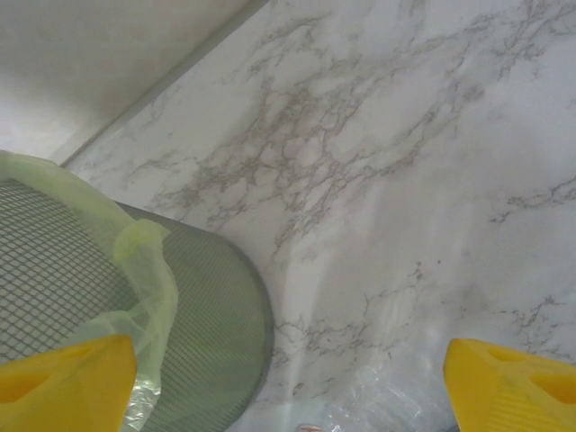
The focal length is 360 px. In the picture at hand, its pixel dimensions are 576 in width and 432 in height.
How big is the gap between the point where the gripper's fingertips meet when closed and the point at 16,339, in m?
0.109

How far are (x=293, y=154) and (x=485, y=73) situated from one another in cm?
18.5

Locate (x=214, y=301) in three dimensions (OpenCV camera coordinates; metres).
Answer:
(-0.054, 0.061, 0.261)

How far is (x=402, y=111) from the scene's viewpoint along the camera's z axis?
32.5 centimetres

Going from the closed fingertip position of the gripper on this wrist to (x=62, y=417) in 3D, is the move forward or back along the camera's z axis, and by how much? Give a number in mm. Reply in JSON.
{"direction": "back", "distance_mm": 27}

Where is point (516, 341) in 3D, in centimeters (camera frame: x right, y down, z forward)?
(16.9, 9.1, 25.9)

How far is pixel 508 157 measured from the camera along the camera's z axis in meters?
0.282

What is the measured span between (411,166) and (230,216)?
19.1 centimetres

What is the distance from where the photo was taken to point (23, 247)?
0.149 m

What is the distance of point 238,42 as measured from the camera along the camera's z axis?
42.2 centimetres

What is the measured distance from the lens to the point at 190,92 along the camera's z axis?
0.442m

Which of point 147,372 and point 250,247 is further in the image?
point 250,247

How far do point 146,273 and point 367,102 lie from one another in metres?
0.258

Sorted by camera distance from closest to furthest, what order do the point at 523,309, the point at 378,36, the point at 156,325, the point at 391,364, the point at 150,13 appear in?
the point at 156,325 < the point at 523,309 < the point at 391,364 < the point at 378,36 < the point at 150,13

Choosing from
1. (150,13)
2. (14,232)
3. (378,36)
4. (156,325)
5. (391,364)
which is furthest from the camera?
(150,13)

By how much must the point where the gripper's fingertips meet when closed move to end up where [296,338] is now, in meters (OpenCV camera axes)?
(0.008, 0.076, 0.238)

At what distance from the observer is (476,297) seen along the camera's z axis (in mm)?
275

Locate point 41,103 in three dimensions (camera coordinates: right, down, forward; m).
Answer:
(-0.313, -0.146, 0.446)

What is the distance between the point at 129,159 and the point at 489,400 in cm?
48.2

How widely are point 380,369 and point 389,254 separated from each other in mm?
97

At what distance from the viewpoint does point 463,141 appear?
298 mm

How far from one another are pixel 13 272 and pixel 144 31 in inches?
14.98

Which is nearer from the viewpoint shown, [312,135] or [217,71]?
[312,135]

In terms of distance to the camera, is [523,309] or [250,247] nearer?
[523,309]

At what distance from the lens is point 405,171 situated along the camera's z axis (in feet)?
1.032

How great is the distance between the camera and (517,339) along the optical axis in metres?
0.259

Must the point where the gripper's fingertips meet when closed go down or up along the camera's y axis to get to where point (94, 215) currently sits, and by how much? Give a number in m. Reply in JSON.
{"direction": "up", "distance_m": 0.038}
